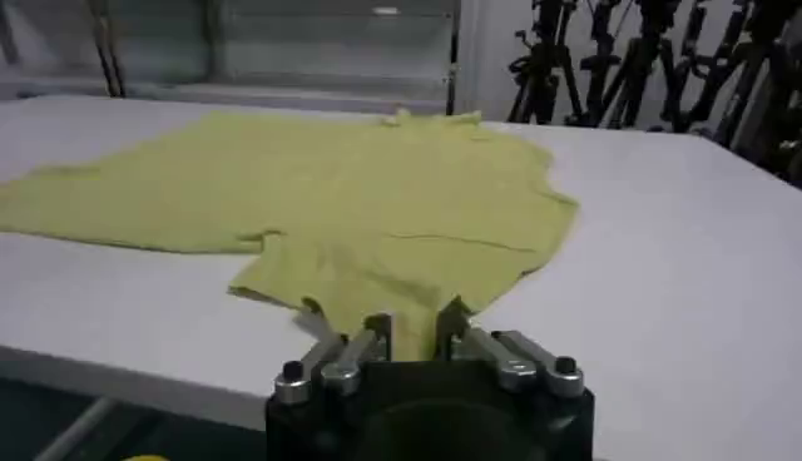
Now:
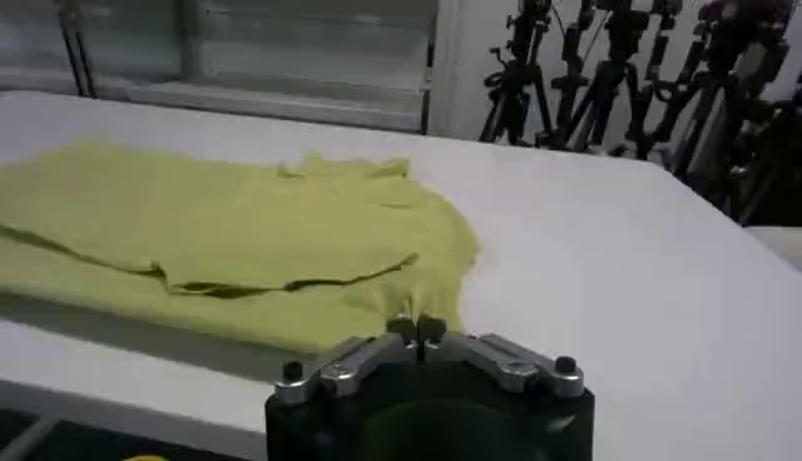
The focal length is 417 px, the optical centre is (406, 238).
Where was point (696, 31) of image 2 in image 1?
[736, 1]
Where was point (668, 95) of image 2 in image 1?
[706, 71]
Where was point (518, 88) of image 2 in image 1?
[546, 70]
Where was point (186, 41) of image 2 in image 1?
[210, 43]
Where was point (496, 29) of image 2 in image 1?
[522, 14]
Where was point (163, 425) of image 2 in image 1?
[207, 403]
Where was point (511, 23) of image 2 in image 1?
[537, 3]
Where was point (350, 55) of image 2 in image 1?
[371, 48]
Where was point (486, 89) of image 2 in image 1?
[512, 75]
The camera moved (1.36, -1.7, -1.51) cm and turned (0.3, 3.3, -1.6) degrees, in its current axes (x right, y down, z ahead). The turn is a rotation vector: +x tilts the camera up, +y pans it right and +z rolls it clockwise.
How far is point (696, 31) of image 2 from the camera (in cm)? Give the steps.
Match in image 1: (736, 1)
Lens distortion: small
Without the rotation = (736, 1) rotated by (-0.3, -3.3, 1.6) degrees = (704, 22)
Shift in y = 22 - 31 = -9 px, too small to triangulate
Estimated depth ≈ 123.5 cm
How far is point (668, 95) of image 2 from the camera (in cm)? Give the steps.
Match in image 1: (706, 71)
Lens distortion: small
Without the rotation = (706, 71) rotated by (-0.3, -3.3, 1.6) degrees = (675, 88)
Shift in x = 675 - 668 = 7 px, too small to triangulate
Estimated depth ≈ 129.0 cm
